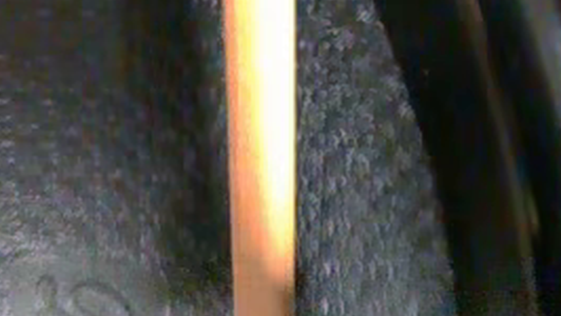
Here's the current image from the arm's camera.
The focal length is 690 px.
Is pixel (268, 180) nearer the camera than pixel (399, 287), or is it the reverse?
Pixel (268, 180) is nearer.
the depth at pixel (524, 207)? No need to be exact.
It's 10 cm away.
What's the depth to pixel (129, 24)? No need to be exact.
That's 10 cm.
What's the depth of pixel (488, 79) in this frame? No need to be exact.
10 cm.
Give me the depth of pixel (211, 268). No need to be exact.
11 cm.
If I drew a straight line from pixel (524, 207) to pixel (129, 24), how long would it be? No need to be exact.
They're about 6 cm apart.
